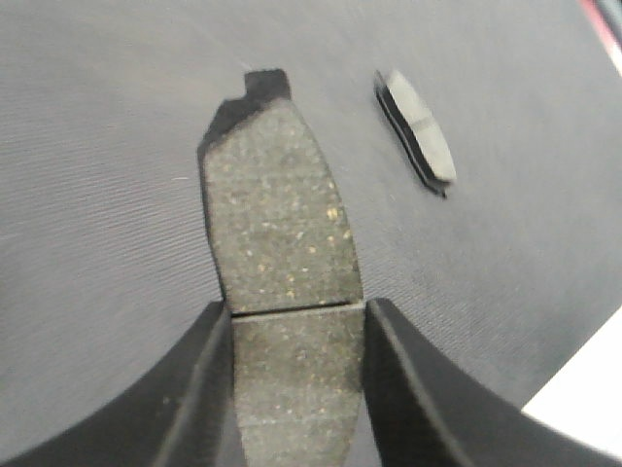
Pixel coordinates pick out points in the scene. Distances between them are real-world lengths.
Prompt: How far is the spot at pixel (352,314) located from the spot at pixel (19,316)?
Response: I'd say 17.8 cm.

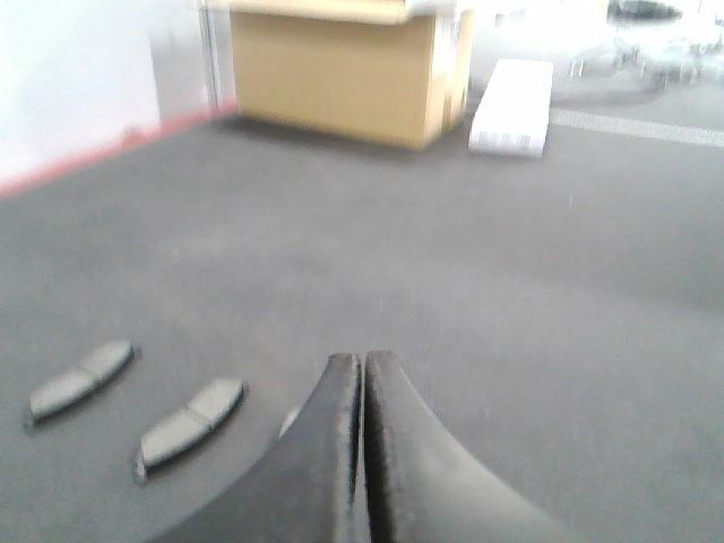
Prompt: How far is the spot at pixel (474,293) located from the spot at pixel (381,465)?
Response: I'd say 58.2 cm.

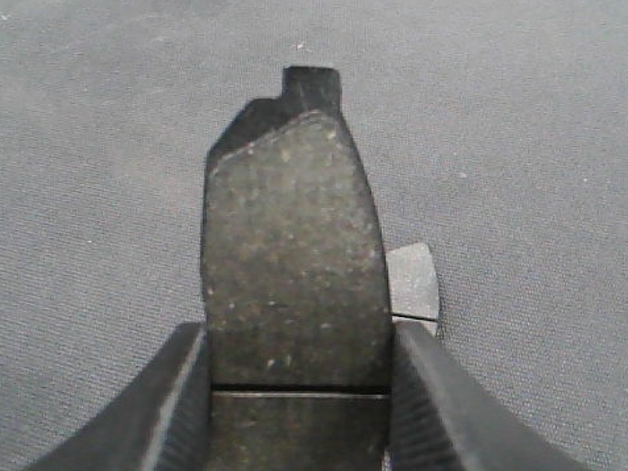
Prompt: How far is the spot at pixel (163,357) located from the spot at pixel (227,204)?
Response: I'd say 2.7 cm.

